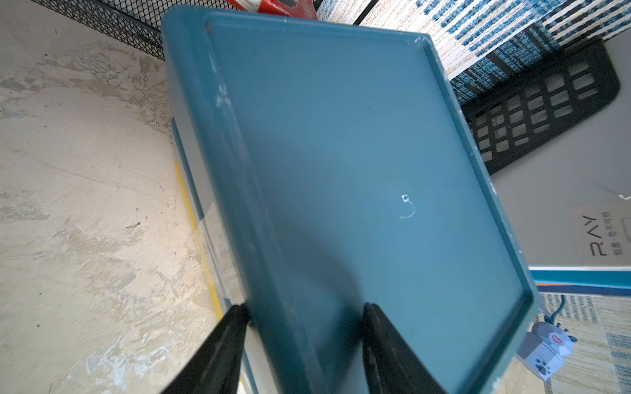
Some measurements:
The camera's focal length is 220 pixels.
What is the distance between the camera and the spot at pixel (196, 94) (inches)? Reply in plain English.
In this image, the depth of the spot at pixel (196, 94) is roughly 3.2in.
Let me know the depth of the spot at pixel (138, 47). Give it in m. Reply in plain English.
The z-distance from the camera to the spot at pixel (138, 47) is 0.258m.
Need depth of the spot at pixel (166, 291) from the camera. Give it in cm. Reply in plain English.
Measured from the camera, the spot at pixel (166, 291) is 22.5cm away.
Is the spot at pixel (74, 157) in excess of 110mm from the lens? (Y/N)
Y
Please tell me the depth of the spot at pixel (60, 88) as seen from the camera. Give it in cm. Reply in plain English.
In camera coordinates, the spot at pixel (60, 88) has a depth of 22.0cm.
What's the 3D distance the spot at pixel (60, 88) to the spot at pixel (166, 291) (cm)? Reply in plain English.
A string stretched from the spot at pixel (60, 88) to the spot at pixel (166, 291) would measure 21.8cm.
